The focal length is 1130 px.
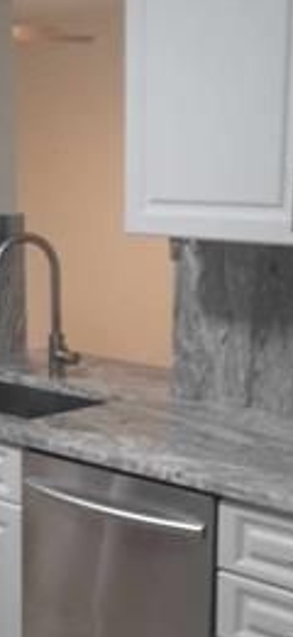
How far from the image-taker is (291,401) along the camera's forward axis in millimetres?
2777

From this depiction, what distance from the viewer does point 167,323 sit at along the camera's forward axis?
677 cm

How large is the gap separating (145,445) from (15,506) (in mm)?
404

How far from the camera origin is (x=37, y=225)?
7083 mm

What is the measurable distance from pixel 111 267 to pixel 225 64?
4.38 metres

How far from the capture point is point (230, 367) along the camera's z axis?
2902 mm

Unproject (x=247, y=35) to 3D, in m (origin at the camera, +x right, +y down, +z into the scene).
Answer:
(0.21, -0.58, 2.44)

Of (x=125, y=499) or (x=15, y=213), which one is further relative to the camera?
(x=15, y=213)

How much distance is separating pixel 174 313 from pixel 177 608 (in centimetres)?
94

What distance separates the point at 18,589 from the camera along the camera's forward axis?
266 cm

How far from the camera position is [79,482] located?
2482mm

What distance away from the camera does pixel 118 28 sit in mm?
6478

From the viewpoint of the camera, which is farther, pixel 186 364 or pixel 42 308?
pixel 42 308

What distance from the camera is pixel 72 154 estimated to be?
6905 millimetres

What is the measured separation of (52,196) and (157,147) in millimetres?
4408

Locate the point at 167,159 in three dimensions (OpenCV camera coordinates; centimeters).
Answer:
(5, -35, 262)

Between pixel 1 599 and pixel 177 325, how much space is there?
33.5 inches

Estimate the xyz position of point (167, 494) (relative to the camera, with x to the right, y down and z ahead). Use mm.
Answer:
(43, 360, 2303)

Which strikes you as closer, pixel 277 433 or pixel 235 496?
pixel 235 496

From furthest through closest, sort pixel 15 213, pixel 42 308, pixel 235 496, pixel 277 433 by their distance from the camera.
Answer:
pixel 42 308 → pixel 15 213 → pixel 277 433 → pixel 235 496

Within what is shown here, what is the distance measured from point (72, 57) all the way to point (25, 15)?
1.03 metres

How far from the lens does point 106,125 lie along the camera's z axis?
6.76 metres

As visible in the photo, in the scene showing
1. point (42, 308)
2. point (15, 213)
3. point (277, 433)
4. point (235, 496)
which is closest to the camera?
point (235, 496)
